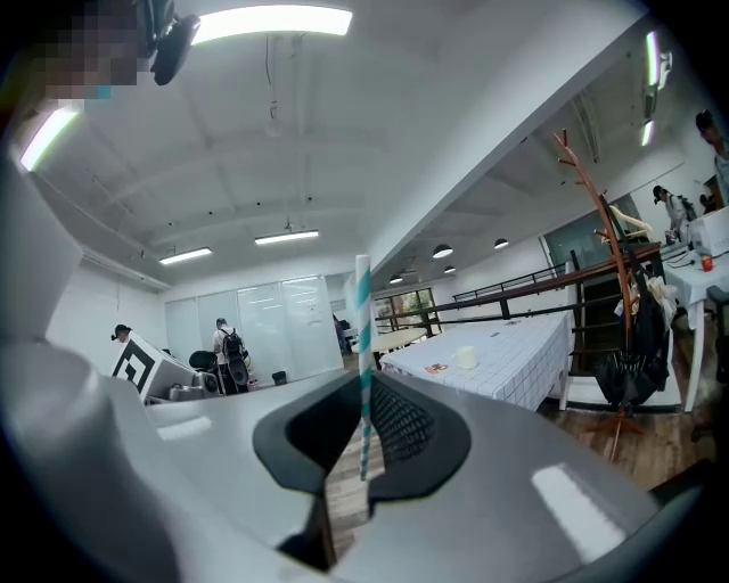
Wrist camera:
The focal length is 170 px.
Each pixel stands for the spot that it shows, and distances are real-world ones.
spatial distance pixel (398, 366) to pixel (335, 187):
3.42m.
camera range to pixel (406, 205):
2.36m.
pixel (338, 142) distance from viewpoint:
2.22m.
pixel (453, 349)–pixel (392, 175) distance:
2.69m.
camera-to-pixel (453, 349) distance:
1.02m.
pixel (398, 366) z-depth:
1.08m.
pixel (263, 274) distance from lens:
3.79m.
